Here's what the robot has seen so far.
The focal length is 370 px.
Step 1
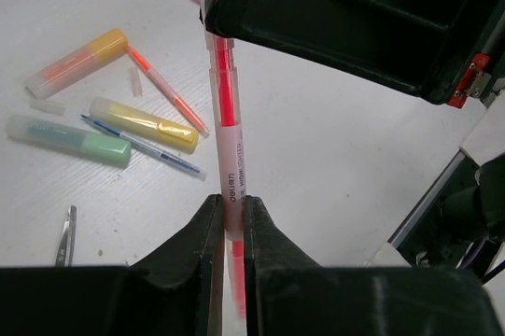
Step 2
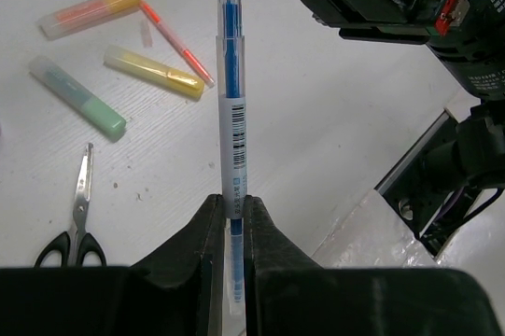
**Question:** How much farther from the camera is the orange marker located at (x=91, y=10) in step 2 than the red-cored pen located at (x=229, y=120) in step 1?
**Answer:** 0.291 meters

